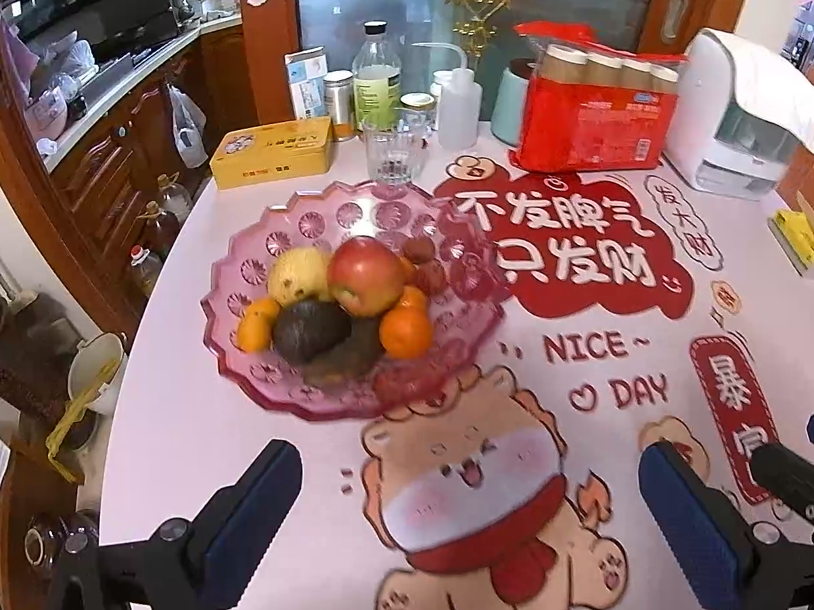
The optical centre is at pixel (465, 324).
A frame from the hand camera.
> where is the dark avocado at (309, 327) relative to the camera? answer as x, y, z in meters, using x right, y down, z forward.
-0.129, -0.002, 0.316
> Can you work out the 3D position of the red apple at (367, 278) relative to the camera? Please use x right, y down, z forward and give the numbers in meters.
-0.079, -0.043, 0.319
